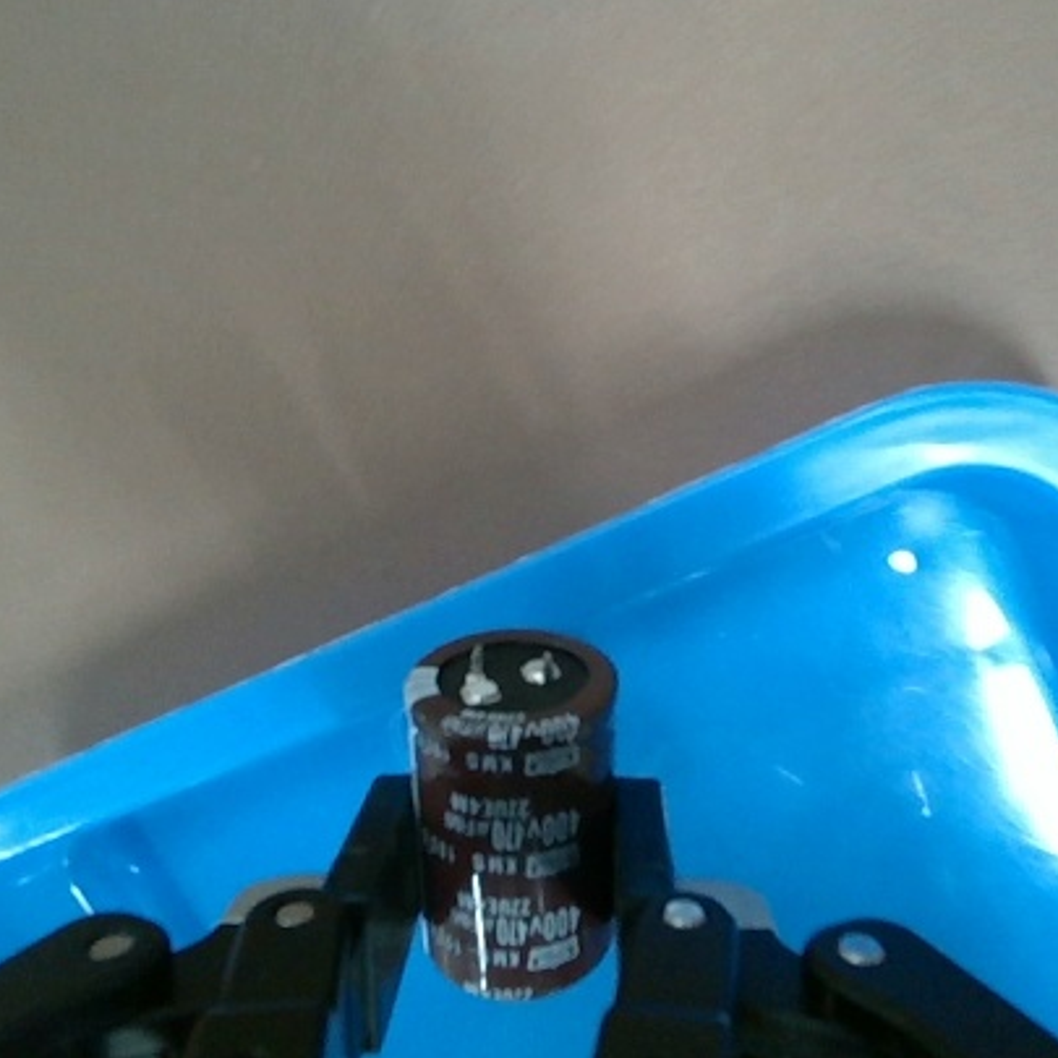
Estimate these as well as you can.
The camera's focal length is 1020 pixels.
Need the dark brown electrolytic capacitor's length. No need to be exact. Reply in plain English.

Looks like 5cm.

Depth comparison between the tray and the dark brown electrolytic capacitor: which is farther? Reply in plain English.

That's the tray.

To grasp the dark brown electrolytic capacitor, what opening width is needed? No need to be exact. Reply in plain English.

Roughly 3cm.

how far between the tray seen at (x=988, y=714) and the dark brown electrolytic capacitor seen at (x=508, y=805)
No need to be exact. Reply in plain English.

About 11cm.

